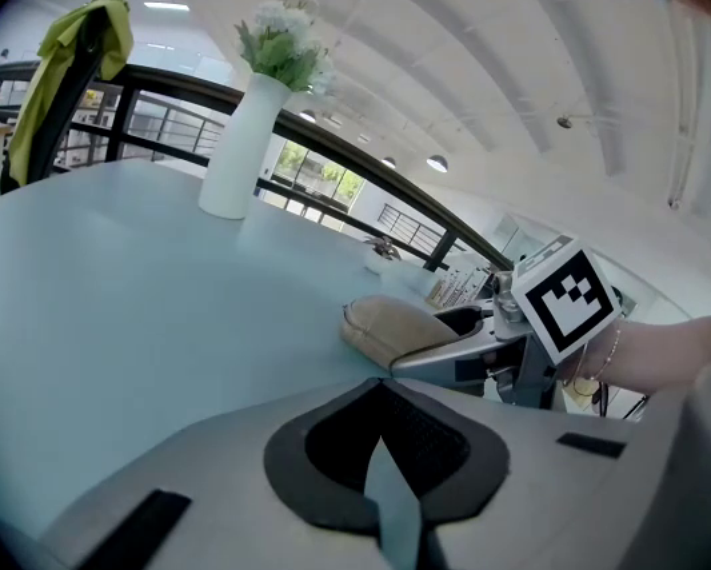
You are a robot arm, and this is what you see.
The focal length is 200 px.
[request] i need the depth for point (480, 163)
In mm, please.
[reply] about 3804 mm
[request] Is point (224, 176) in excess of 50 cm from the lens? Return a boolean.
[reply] false
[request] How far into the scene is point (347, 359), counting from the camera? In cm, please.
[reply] about 19 cm
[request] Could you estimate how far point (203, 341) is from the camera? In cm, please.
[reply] about 13 cm
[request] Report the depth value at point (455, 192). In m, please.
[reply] about 4.48 m
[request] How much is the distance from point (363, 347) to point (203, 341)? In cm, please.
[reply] about 13 cm
